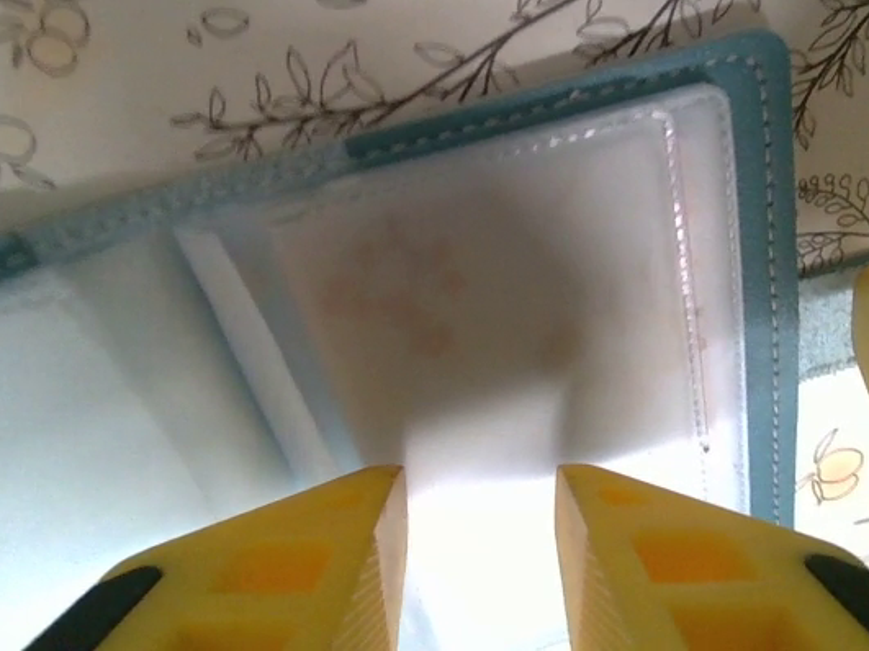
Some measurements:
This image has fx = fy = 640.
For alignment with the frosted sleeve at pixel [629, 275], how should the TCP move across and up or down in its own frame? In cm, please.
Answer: right 2 cm, then up 3 cm
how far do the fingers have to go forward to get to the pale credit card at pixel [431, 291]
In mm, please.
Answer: approximately 9 mm
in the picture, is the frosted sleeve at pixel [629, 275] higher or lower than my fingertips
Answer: higher
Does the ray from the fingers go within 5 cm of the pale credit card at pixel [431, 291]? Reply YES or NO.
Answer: YES
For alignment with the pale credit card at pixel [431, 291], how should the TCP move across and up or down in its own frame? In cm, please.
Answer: left 1 cm, then up 3 cm
